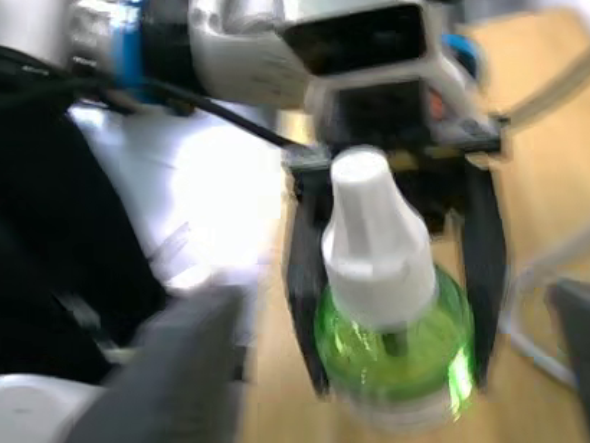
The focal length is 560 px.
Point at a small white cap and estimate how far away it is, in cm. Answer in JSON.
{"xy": [376, 238], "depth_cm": 11.1}
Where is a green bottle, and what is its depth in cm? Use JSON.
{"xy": [383, 314], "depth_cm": 12.4}
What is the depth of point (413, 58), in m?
0.169
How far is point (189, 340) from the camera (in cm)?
8.0
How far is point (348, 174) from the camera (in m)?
0.104
